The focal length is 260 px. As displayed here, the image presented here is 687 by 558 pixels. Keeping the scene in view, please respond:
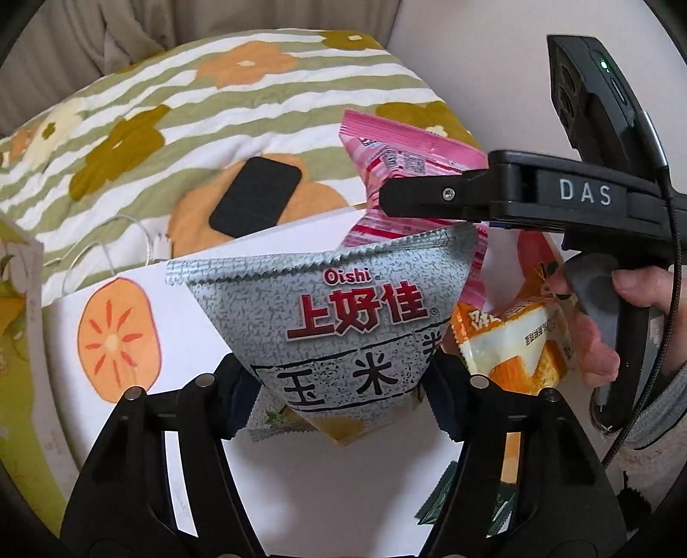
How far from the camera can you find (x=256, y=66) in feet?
1.792

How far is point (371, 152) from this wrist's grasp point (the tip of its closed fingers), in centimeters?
9.9

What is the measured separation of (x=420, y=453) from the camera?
0.138 metres

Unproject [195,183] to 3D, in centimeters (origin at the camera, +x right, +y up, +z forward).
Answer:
(-25.2, 14.1, 38.8)

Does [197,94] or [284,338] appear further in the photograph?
[197,94]

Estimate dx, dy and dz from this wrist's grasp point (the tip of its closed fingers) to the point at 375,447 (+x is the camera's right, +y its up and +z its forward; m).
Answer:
(0.021, -0.079, 0.007)

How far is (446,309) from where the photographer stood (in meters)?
0.083

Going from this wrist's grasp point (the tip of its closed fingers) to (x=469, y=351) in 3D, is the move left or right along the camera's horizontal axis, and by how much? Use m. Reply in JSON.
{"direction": "right", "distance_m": 0.076}

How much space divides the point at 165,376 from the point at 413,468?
0.555 ft

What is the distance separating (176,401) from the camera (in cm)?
6.4

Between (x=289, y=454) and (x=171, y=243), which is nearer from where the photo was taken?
(x=289, y=454)

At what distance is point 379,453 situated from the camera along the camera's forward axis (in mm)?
136

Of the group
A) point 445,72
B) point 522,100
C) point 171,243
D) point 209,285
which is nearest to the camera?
point 209,285

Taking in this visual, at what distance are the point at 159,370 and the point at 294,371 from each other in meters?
0.114

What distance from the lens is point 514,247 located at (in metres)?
0.207

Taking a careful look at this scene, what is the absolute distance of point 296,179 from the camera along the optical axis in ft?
1.421

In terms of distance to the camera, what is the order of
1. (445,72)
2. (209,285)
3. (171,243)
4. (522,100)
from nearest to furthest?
(209,285), (171,243), (522,100), (445,72)

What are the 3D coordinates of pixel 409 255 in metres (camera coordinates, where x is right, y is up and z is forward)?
(0.021, 0.003, 0.083)

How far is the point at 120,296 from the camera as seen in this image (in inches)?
5.35

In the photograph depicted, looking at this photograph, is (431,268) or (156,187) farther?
(156,187)

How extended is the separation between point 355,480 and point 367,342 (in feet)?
0.396

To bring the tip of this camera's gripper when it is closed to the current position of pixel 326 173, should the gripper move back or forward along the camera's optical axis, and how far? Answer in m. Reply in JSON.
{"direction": "forward", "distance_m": 0.312}

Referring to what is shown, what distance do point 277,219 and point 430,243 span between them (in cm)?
35.1

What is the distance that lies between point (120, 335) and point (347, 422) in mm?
154

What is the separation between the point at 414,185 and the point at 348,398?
0.261 feet

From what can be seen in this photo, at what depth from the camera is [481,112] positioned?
2.192 ft

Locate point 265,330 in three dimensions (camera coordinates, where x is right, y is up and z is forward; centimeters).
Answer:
(-2.3, -1.9, 7.5)
